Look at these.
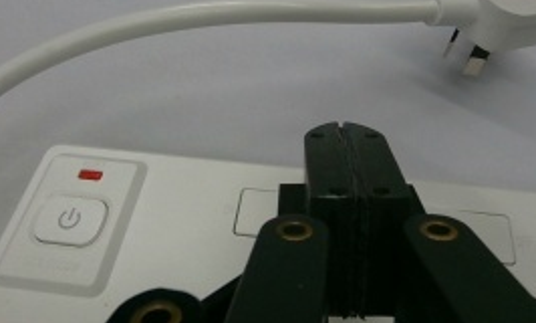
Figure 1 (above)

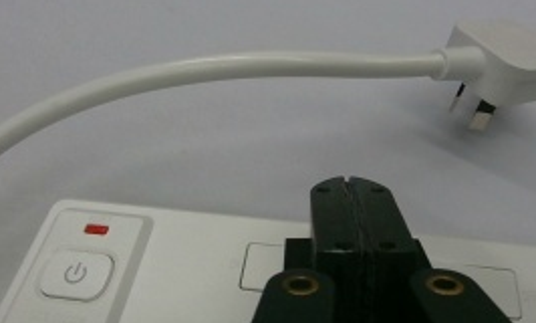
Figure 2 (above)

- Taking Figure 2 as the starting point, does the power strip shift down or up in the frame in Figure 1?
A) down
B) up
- B)
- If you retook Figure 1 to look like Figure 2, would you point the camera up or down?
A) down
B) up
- B)
